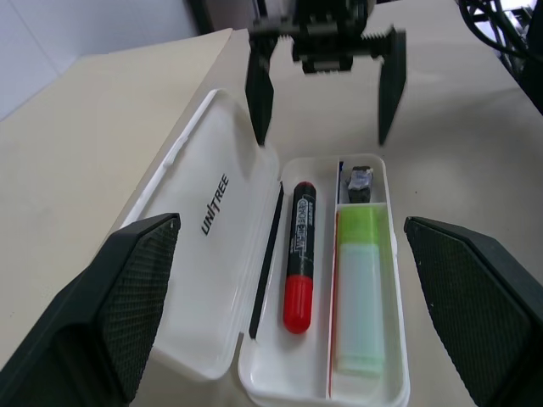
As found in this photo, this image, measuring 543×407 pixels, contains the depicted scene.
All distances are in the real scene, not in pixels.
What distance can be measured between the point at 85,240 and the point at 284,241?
0.192m

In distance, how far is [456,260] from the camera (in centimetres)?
7.5

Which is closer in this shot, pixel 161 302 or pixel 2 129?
pixel 161 302

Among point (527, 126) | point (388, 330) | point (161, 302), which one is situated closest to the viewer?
point (161, 302)

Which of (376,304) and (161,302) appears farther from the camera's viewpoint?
(376,304)

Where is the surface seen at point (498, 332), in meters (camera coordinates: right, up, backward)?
(0.043, -0.024, -0.062)

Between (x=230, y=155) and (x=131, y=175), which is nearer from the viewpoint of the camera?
(x=230, y=155)

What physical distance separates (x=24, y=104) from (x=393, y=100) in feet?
2.281

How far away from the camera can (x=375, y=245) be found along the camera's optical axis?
0.225 metres

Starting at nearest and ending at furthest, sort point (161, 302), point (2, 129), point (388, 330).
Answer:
1. point (161, 302)
2. point (388, 330)
3. point (2, 129)

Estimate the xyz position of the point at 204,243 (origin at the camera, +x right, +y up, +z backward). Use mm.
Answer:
(-35, -21, -177)

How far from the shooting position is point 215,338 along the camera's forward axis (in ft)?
0.573

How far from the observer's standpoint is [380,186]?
26.3 cm

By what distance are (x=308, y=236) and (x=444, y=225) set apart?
0.147m

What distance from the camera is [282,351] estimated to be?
18.6cm

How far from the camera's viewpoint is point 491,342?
0.209 ft

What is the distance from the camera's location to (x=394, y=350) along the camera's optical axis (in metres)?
0.172

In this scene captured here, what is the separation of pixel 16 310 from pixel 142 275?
26.4 centimetres

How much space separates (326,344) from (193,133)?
13.8 centimetres

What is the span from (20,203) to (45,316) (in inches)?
16.01

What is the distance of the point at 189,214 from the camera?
168 millimetres

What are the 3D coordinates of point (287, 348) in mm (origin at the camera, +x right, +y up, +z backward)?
(9, -81, -187)

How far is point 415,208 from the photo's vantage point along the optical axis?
0.241 meters
